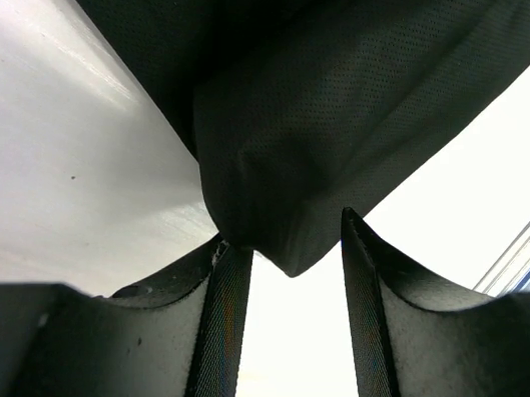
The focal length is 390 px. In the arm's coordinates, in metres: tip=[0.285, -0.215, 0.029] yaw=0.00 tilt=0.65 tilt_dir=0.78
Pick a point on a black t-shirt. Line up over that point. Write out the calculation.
Black t-shirt: pixel (353, 96)
Where the gripper would land: (293, 216)
Error right in the image ≈ 0.018 m
Error up in the image ≈ 0.046 m
Image right, in the arm's axes = (cos(yaw), sin(yaw)) = (cos(0.00), sin(0.00)) = (1.000, 0.000)
Image up, in the arm's axes = (-sin(yaw), cos(yaw)) = (0.000, 1.000)
Move = error right · image right + error up · image up = 0.018 · (1.000, 0.000) + 0.046 · (0.000, 1.000) = (0.018, 0.046) m
New position = tip + move = (0.285, -0.215) + (0.018, 0.046) = (0.303, -0.169) m
Length of the move = √(0.018² + 0.046²) = 0.049 m
Lined up to begin with (within 0.02 m)? 0.049 ≥ 0.02, so no
